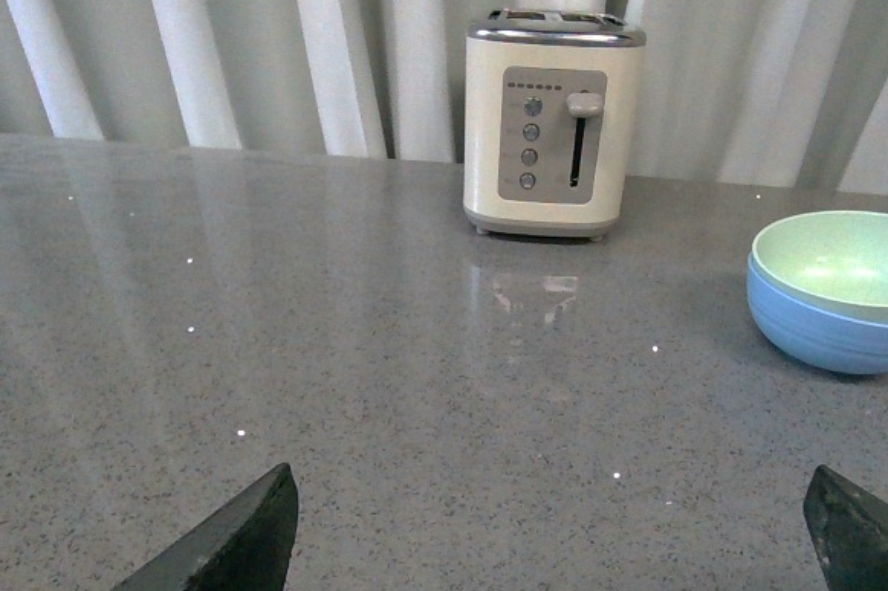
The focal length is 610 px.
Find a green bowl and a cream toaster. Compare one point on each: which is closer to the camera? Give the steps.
Green bowl: pixel (867, 264), depth ≈ 45.4 cm
Cream toaster: pixel (549, 124), depth ≈ 52.1 cm
Compare the depths: 45.4 < 52.1
Closer: green bowl
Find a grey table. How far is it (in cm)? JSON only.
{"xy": [384, 413], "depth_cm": 36.4}
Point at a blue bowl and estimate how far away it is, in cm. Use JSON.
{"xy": [833, 335], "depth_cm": 37.2}
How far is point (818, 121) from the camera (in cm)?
75.4
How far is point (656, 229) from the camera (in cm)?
64.6
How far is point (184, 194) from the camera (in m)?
0.701
